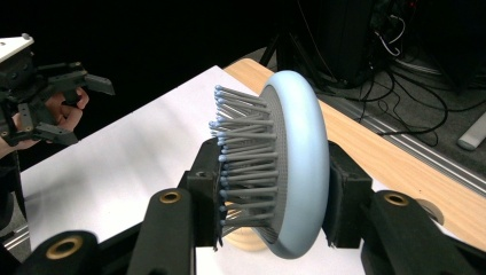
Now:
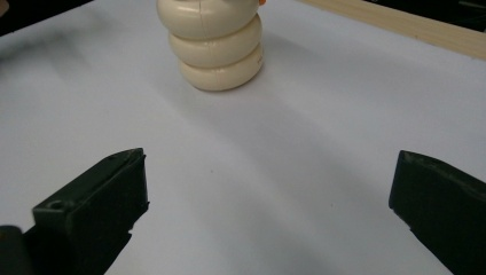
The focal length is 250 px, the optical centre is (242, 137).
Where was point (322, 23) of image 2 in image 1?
hidden
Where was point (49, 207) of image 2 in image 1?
on the gripper
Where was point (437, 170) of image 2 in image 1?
on the gripper
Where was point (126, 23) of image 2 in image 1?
[170, 142]
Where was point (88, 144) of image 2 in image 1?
out of view
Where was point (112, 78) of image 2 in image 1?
hidden
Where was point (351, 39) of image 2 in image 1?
hidden
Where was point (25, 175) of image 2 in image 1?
out of view
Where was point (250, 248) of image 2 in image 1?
out of view
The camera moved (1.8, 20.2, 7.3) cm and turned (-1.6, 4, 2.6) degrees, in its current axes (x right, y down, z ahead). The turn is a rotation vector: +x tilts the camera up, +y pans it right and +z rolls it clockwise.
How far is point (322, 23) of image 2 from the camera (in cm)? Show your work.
Match in image 1: hidden, so can't triangulate
Estimated depth ≈ 34.9 cm
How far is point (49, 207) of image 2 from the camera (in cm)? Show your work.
Match in image 1: it moves with the camera, so can't triangulate
Estimated depth ≈ 5.5 cm
